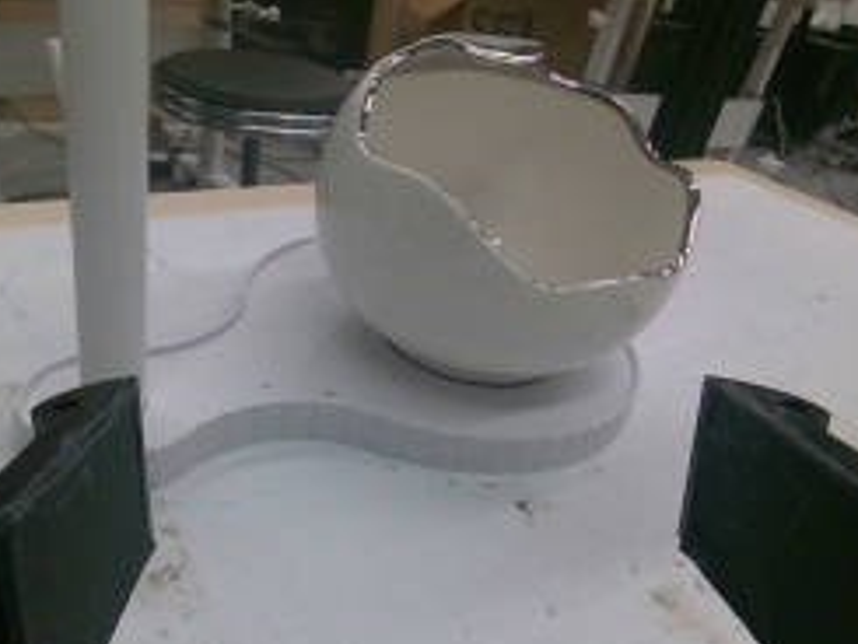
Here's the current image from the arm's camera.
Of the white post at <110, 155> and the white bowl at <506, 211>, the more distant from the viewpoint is the white bowl.
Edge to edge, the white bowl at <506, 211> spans 12.3 cm.
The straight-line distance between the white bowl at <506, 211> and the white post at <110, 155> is 18.8 cm.
